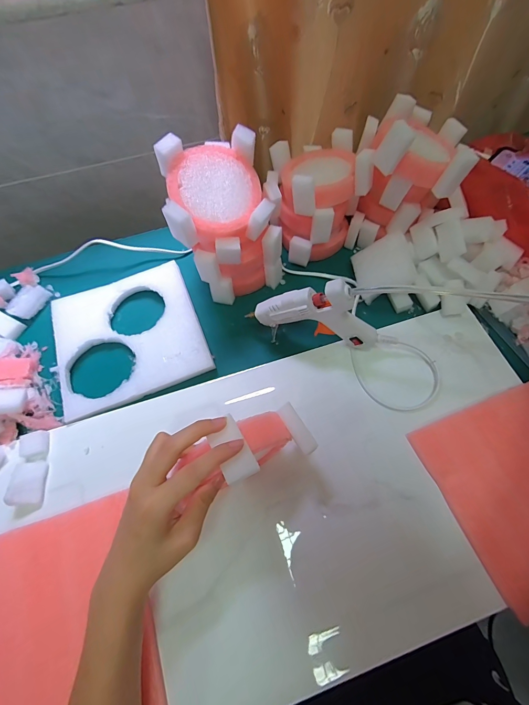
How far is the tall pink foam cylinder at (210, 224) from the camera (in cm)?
39.0
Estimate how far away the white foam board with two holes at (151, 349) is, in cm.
41.0
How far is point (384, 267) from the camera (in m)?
0.420
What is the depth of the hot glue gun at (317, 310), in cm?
35.8
